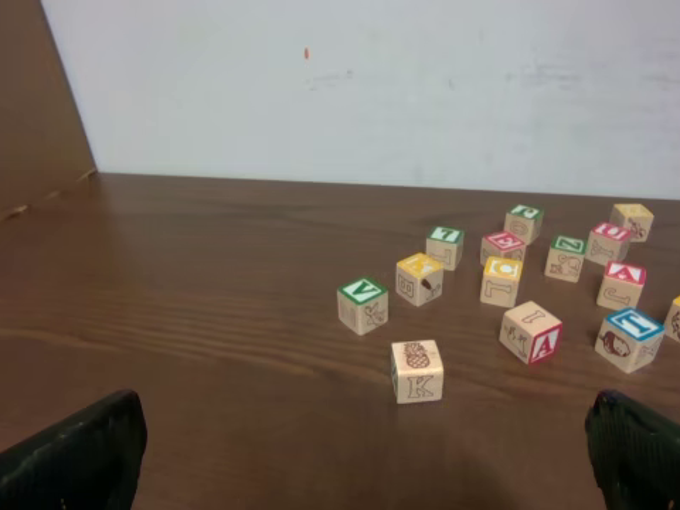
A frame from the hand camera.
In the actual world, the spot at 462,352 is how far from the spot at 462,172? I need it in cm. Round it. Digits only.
32

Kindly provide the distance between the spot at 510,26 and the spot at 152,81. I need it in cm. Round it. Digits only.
46

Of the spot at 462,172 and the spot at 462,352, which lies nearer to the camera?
spot at 462,352

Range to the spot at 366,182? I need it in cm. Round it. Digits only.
64

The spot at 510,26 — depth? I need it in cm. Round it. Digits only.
50

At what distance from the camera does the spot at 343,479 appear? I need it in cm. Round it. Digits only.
26

